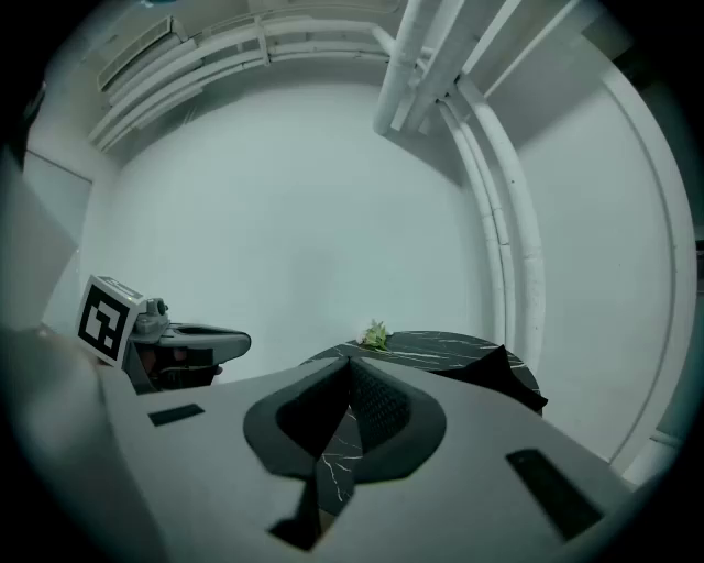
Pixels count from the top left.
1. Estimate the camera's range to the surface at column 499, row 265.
23.5 inches
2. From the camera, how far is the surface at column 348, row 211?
33.7 inches
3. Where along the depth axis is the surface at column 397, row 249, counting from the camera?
34.7 inches
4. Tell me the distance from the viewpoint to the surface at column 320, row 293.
32.7 inches
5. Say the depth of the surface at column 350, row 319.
33.3 inches
